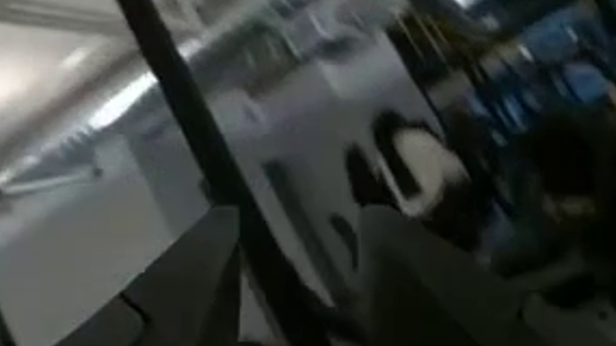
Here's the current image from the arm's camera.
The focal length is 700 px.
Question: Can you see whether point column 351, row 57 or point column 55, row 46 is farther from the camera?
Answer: point column 351, row 57

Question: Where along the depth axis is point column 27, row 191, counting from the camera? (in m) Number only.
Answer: 5.40

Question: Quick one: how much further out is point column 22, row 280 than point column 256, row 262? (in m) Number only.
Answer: 4.43

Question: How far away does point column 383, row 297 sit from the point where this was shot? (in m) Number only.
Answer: 0.10

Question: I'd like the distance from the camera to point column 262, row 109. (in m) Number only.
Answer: 5.60

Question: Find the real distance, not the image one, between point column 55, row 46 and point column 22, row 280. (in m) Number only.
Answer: 1.89

